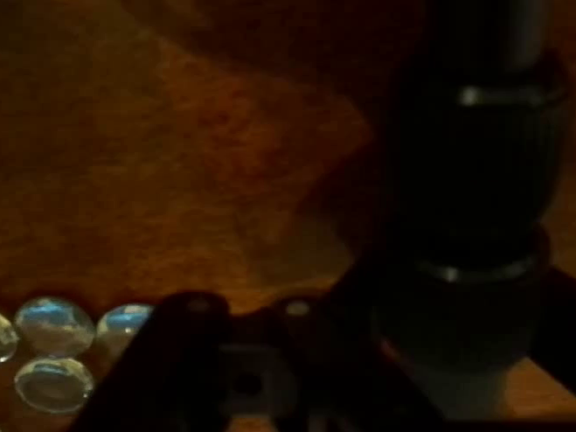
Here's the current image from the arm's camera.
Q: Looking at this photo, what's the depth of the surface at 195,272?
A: 0.16 metres.
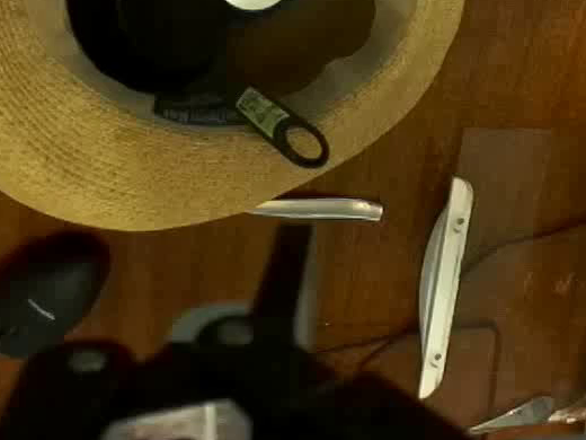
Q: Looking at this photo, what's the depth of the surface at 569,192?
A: 0.63 metres.
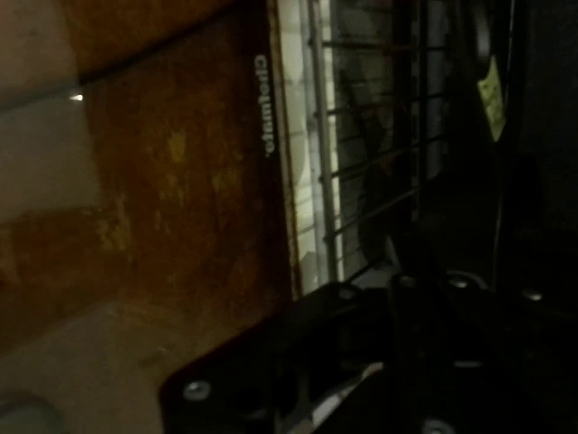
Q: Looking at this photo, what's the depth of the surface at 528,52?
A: 0.34 metres.
